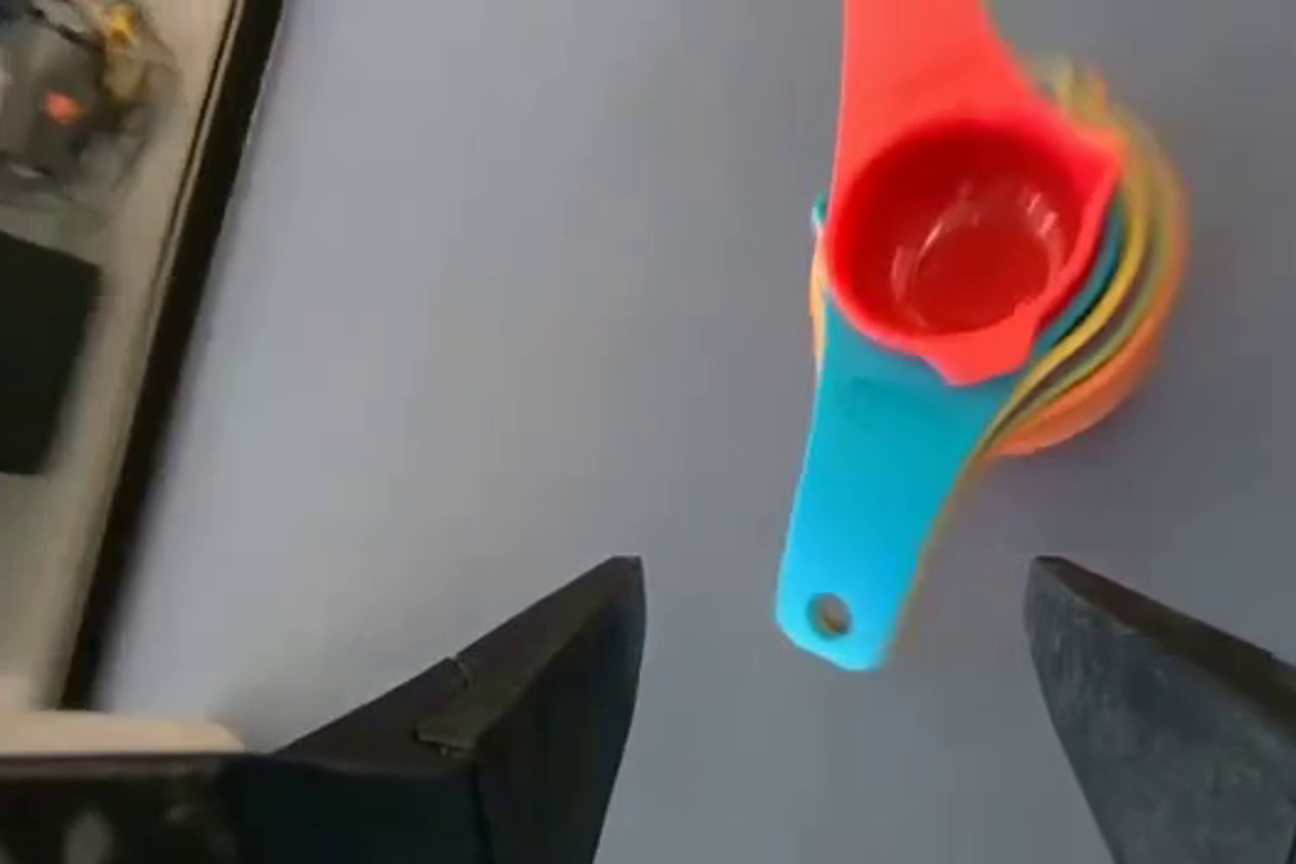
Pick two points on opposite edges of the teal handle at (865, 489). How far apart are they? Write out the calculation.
Physical size ≈ 7.0 cm
Endpoints: (805, 647), (914, 362)
Size in the image = sqrt((914 - 805)^2 + (647 - 362)^2) = 305 px
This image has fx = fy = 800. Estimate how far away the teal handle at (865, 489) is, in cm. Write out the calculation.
Depth = focal length * physical size / size in the image = 800 * 7.0 / 305 = 18.4 cm
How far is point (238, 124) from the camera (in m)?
0.444
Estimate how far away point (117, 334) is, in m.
0.427
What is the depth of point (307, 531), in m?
0.343
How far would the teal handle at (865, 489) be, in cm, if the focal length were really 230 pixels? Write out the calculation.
Depth = focal length * physical size / size in the image = 230 * 7.0 / 305 = 5.3 cm
